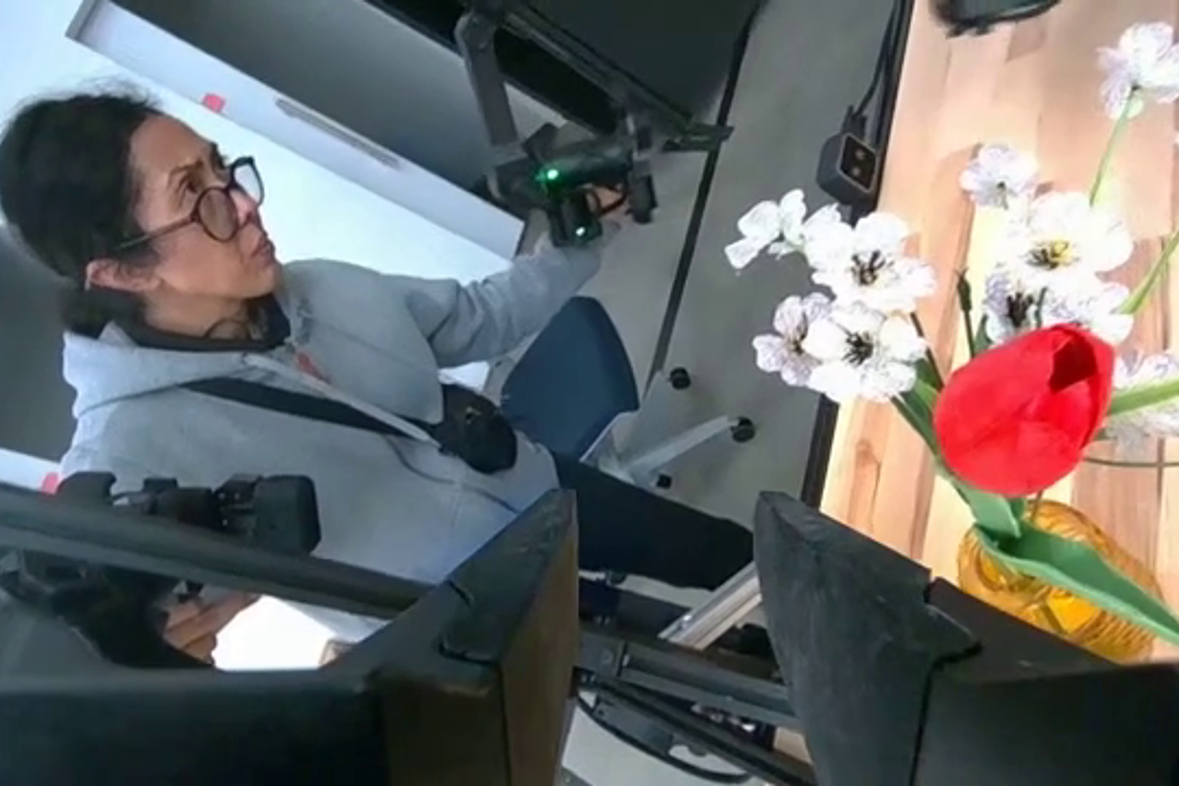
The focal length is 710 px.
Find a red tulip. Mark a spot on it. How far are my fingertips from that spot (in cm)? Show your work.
Where the fingertips would meet: pixel (682, 514), depth ≈ 10.9 cm
Red tulip: pixel (1022, 405), depth ≈ 13.7 cm
Forward = object depth - fingertip depth = 13.7 - 10.9 = 2.8 cm
Right of the fingertips ≈ 6.9 cm
Down from the fingertips ≈ -1.6 cm
Total distance = √(forward² + right² + down²) = √(2.8² + 6.9² + (-1.6)²) = 7.6 cm
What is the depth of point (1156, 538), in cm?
36.4
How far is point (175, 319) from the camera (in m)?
0.56
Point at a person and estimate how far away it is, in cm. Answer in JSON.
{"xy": [271, 372], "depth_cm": 58.5}
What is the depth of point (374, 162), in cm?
315.6
